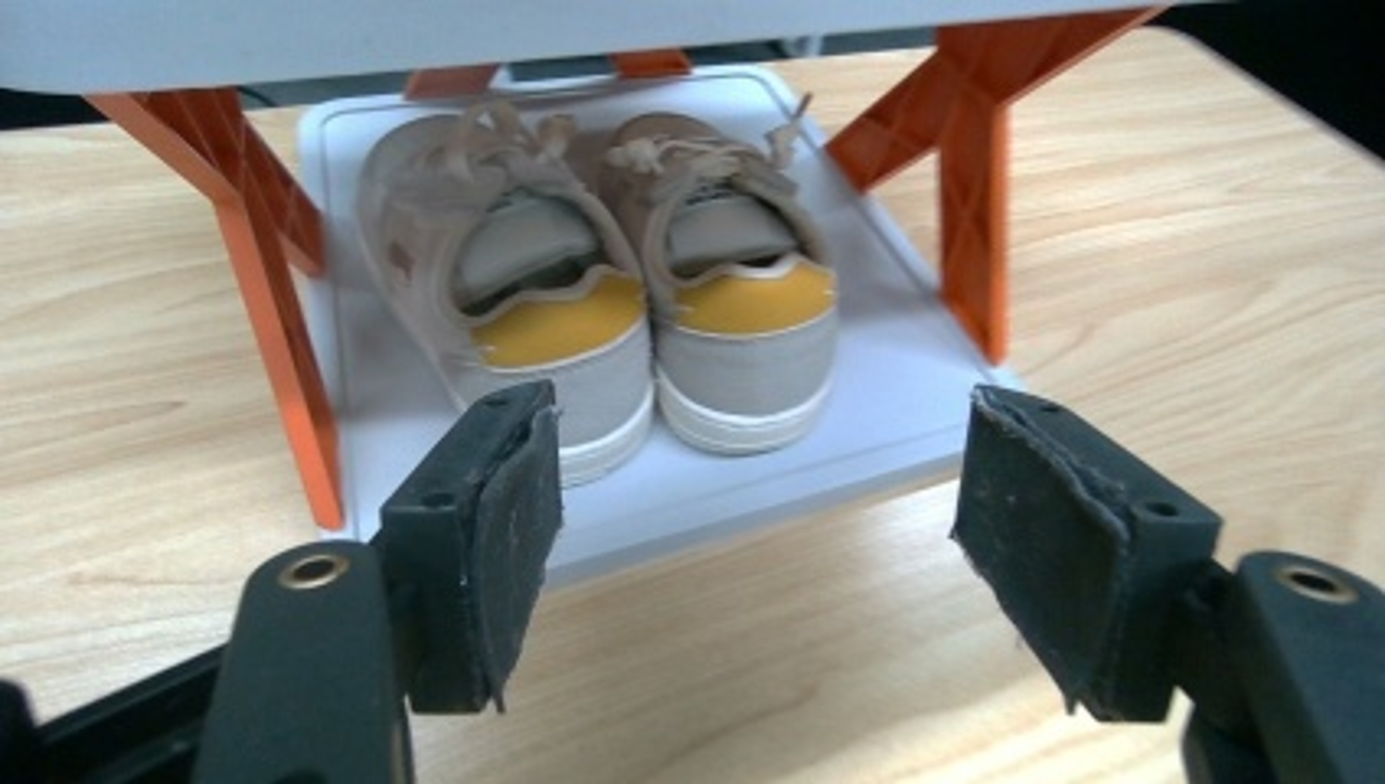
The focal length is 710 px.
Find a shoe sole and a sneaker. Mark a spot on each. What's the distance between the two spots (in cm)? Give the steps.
Shoe sole: at (730, 432), depth ~ 22.2 cm
Sneaker: at (723, 236), depth ~ 21.0 cm
Offset across the image ~ 5.9 cm
Depth offset = 22.2 - 21.0 = 1.2 cm
Total distance = sqrt(offset across the image**2 + depth offset**2) = sqrt(5.9**2 + 1.2**2) = 6.0 cm
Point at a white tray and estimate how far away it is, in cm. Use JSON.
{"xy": [684, 498], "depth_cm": 22.6}
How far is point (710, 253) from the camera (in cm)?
20.7
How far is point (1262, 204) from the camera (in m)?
0.381
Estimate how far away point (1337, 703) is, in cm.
4.8
